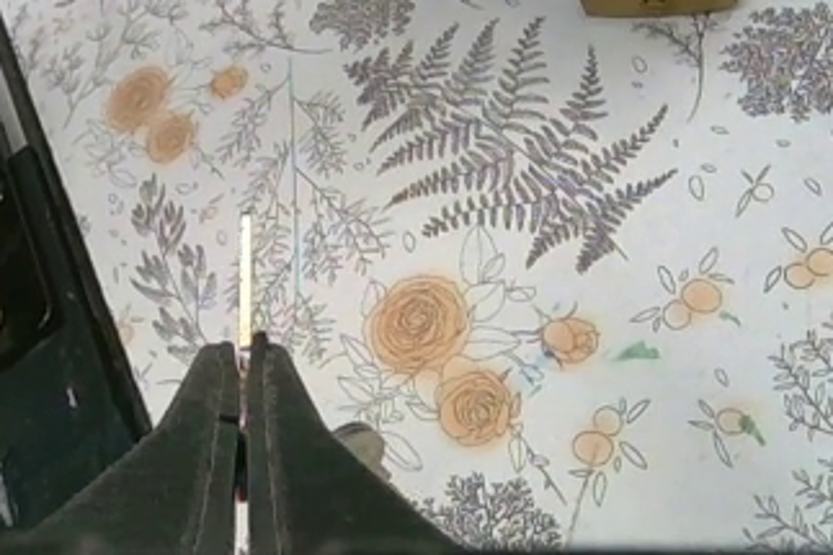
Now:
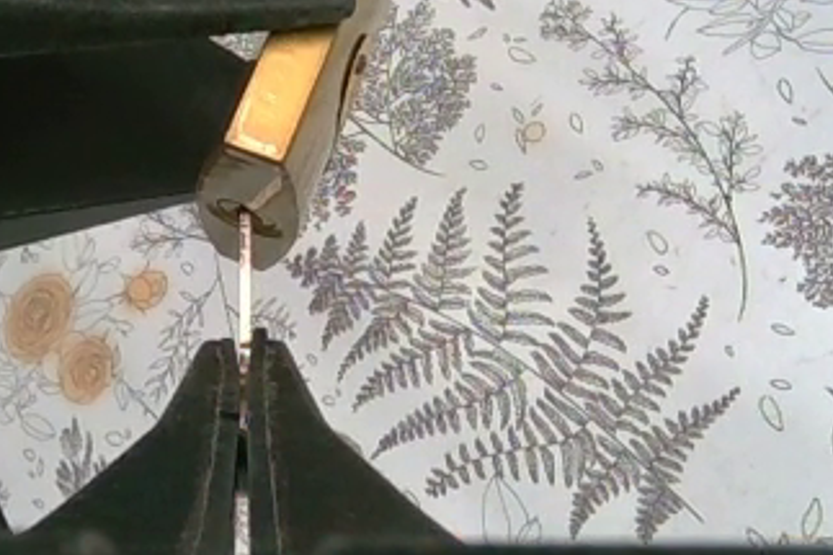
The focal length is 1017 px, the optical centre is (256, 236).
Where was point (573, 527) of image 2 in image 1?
[529, 263]
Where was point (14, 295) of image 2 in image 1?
[119, 82]
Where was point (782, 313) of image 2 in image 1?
[722, 118]
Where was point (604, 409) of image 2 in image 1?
[571, 180]
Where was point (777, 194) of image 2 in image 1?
[738, 34]
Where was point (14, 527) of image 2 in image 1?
[91, 251]
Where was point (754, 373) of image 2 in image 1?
[690, 159]
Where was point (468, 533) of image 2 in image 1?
[448, 262]
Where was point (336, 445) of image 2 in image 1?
on the gripper
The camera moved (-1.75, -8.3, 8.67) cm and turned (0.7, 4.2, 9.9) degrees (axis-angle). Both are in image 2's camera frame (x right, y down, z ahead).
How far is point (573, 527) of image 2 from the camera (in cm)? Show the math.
Same point in image 1: (529, 263)
Lens distortion: small
Corrected for the turn = (529, 263) rotated by (-0.7, -4.2, -9.9) degrees = (452, 235)
Parallax in y = 235 - 527 = -292 px
Pixels from centre = 235 - 236 = -1 px
Depth = (focal length · move down - pixels from centre · move ahead) / parallax = (1017 · (-8.3) - (-1) · 8.67) / (-292) = (-8441.1 - (-8.67)) / (-292) = -8432.43 / (-292) = 28.9 cm
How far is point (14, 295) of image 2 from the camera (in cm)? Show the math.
Same point in image 1: (119, 82)
Lens distortion: small
Corrected for the turn = (119, 82) rotated by (-0.7, -4.2, -9.9) degrees = (19, 125)
Parallax in y = 125 - 295 = -170 px
Pixels from centre = 125 - 236 = -111 px
Depth = (focal length · move down - pixels from centre · move ahead) / parallax = (1017 · (-8.3) - (-111) · 8.67) / (-170) = (-8441.1 - (-962.37)) / (-170) = -7478.73 / (-170) = 44.0 cm
